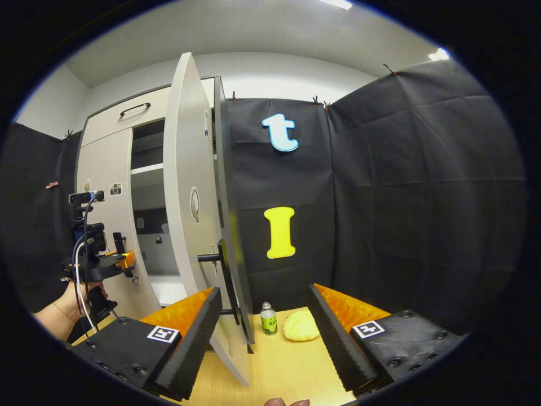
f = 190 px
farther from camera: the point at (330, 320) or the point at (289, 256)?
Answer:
The point at (289, 256) is further.
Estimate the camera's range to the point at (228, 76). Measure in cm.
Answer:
Close to 103.7 centimeters.
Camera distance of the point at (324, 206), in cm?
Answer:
The point at (324, 206) sits about 99.1 centimeters away.
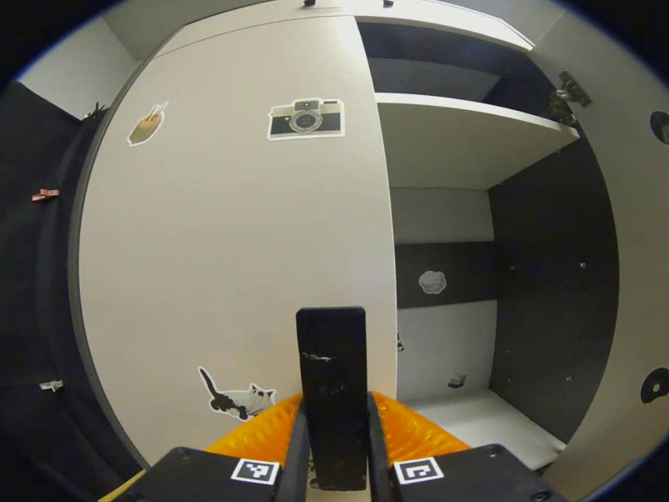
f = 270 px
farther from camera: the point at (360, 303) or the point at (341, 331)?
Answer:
The point at (360, 303) is further.
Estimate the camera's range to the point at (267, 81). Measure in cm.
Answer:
Close to 16.6 centimeters.
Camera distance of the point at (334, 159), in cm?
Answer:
The point at (334, 159) sits about 15.5 centimeters away.
